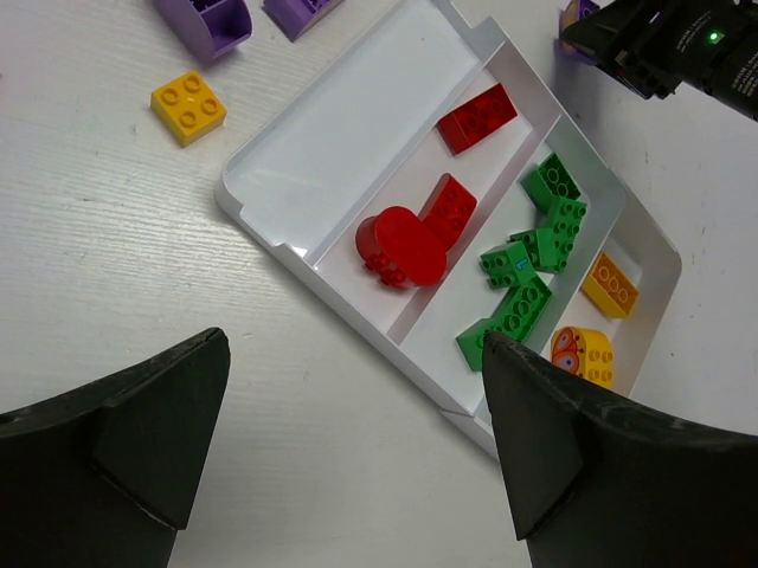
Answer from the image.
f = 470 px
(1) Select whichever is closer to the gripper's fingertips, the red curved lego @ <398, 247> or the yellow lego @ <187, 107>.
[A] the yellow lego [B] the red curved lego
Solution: B
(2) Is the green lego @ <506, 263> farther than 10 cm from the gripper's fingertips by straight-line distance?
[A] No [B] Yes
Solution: B
